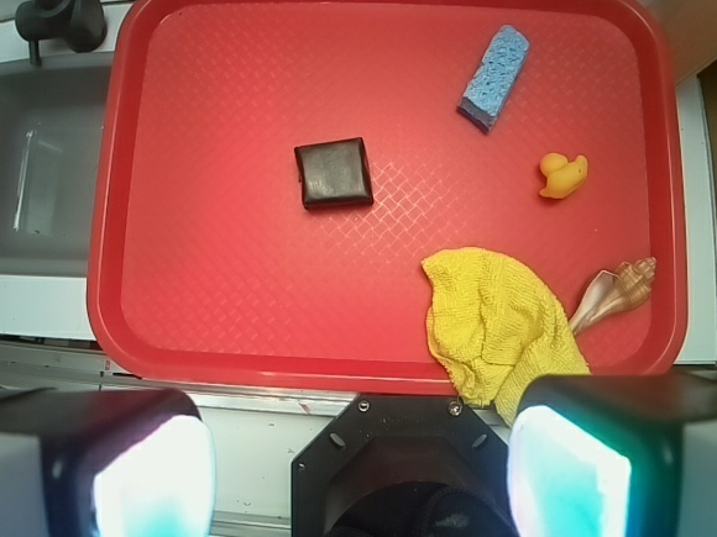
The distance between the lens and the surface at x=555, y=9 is 0.328 meters.
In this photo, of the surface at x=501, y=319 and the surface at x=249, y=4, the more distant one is the surface at x=249, y=4.
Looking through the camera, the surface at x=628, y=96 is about 0.324 meters away.
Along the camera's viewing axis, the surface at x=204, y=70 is 0.323 meters out.
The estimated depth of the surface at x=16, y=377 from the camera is 0.315 meters.
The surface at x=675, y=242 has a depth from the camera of 0.294 meters.
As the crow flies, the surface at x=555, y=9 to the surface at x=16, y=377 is 0.550 meters.
